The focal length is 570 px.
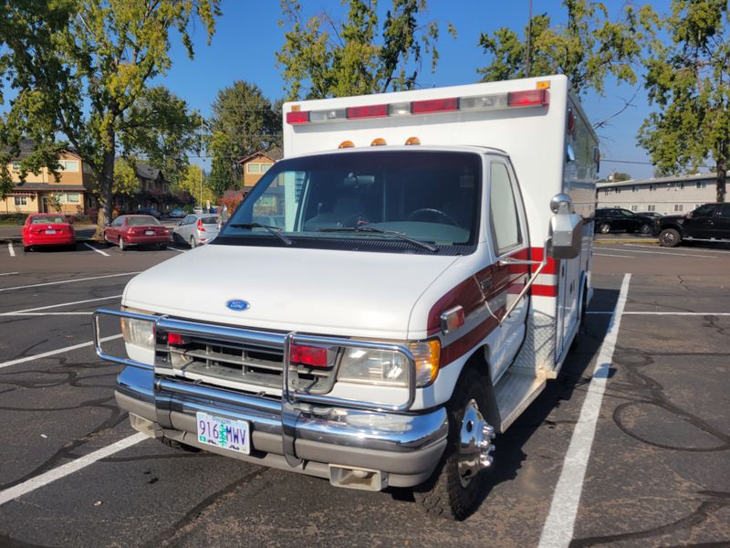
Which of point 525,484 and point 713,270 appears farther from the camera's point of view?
point 713,270

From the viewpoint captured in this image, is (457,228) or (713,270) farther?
(713,270)

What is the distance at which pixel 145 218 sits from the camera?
2338 centimetres

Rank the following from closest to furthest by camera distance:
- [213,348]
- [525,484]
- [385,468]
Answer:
1. [385,468]
2. [213,348]
3. [525,484]

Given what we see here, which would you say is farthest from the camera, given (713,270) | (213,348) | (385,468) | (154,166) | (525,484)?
(154,166)

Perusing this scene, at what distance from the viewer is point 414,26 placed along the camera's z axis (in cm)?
2339

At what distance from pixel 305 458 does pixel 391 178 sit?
199 centimetres

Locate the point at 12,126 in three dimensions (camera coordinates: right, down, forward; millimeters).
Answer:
(-15413, -6441, 24797)

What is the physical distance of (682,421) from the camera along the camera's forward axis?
4746 mm

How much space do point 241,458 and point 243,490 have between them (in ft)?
2.43

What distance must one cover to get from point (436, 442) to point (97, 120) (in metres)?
27.7

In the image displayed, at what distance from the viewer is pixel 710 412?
4945mm

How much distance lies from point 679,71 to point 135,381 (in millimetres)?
31437

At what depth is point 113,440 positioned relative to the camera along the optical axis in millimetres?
4258

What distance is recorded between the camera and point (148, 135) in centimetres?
2825

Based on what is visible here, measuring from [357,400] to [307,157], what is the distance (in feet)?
7.46

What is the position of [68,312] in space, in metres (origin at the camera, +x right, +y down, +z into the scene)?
(-4.75, 0.62, 9.11)

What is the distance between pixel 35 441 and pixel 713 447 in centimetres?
504

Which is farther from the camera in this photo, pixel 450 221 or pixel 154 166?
pixel 154 166

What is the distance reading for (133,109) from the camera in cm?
2709

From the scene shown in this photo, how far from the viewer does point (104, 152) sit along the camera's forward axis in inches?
1051

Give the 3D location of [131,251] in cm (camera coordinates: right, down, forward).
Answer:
(-923, -88, 2245)

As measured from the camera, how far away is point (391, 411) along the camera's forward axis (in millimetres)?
2592
